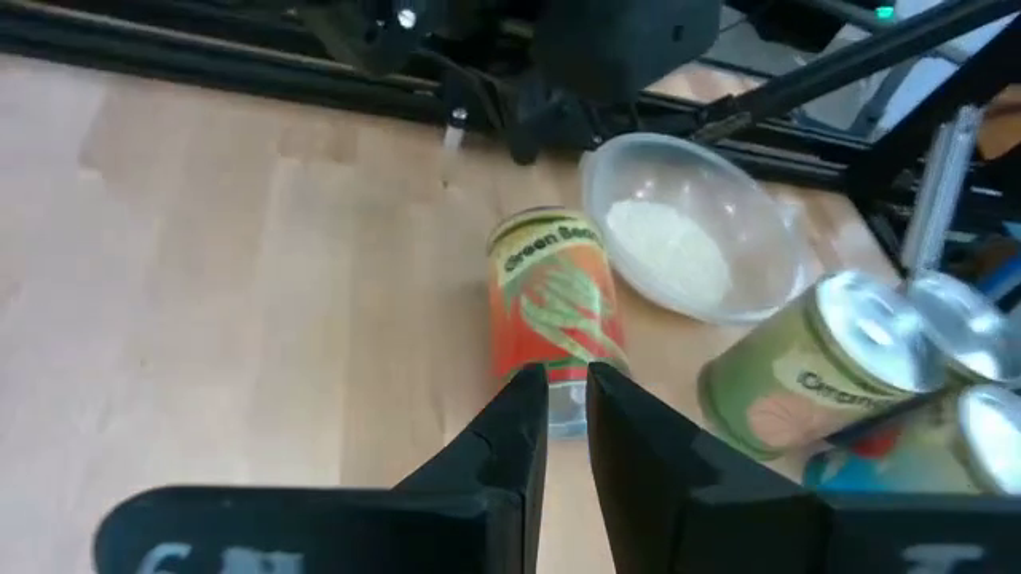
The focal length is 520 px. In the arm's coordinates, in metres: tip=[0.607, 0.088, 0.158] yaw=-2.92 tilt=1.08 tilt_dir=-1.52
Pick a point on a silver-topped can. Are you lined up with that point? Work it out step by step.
Silver-topped can: pixel (945, 448)
Spot straight below the gripper: (435, 556)
Error right in the picture ≈ 0.207 m
Error up in the picture ≈ 0.037 m
Picture right, in the arm's axes = (cos(yaw), sin(yaw)) = (cos(-2.92), sin(-2.92)) = (-0.976, -0.220)
Picture up, in the arm's axes = (-sin(yaw), cos(yaw)) = (0.220, -0.976)
Move = error right × picture right + error up × picture up = 0.207 × (-0.976, -0.220) + 0.037 × (0.220, -0.976) = (-0.194, -0.082) m
Target = tip + move = (0.607, 0.088) + (-0.194, -0.082) = (0.413, 0.006) m
Length of the move = √((-0.194)² + (-0.082)²) = 0.211 m
Lined up (within 0.02 m)? 0.211 ≥ 0.02, so no
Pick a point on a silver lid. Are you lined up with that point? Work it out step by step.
Silver lid: pixel (870, 318)
Spot straight below the gripper: (435, 556)
Error right in the picture ≈ 0.181 m
Error up in the picture ≈ 0.093 m
Picture right, in the arm's axes = (cos(yaw), sin(yaw)) = (cos(-2.92), sin(-2.92)) = (-0.976, -0.220)
Picture up, in the arm's axes = (-sin(yaw), cos(yaw)) = (0.220, -0.976)
Move = error right × picture right + error up × picture up = 0.181 × (-0.976, -0.220) + 0.093 × (0.220, -0.976) = (-0.156, -0.131) m
Target = tip + move = (0.607, 0.088) + (-0.156, -0.131) = (0.451, -0.043) m
Length of the move = √((-0.156)² + (-0.131)²) = 0.204 m
Lined up (within 0.02 m)? 0.204 ≥ 0.02, so no
